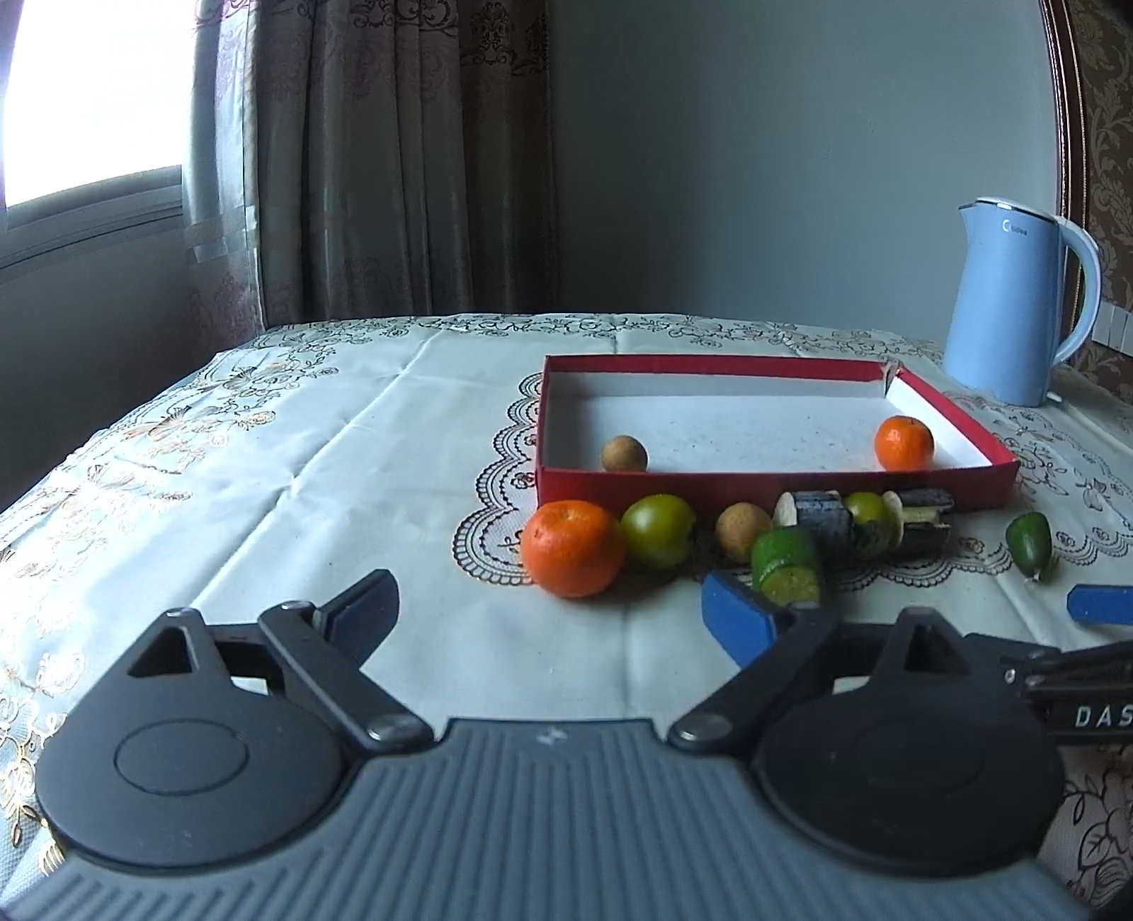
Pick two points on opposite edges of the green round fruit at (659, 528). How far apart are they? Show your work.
True span ≈ 3.5 cm
Edges: (649, 496), (673, 570)
Span in the image = √((673 - 649)² + (570 - 496)²) = 78 px
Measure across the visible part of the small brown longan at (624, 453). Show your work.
True span ≈ 2.6 cm
Edges: (600, 453), (646, 453)
Span in the image = 646 - 600 = 46 px
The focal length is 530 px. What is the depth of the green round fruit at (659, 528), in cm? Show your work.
Depth = focal length × true span / span in the image = 530 × 3.5 / 78 = 23.8 cm
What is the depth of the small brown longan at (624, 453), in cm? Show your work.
Depth = focal length × true span / span in the image = 530 × 2.6 / 46 = 30.0 cm
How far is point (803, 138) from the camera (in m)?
0.915
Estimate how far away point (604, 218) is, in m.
1.241
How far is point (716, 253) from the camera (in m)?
1.137
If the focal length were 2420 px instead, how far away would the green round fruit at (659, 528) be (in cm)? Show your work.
Depth = focal length × true span / span in the image = 2420 × 3.5 / 78 = 108.6 cm
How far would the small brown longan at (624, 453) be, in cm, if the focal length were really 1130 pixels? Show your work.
Depth = focal length × true span / span in the image = 1130 × 2.6 / 46 = 63.9 cm
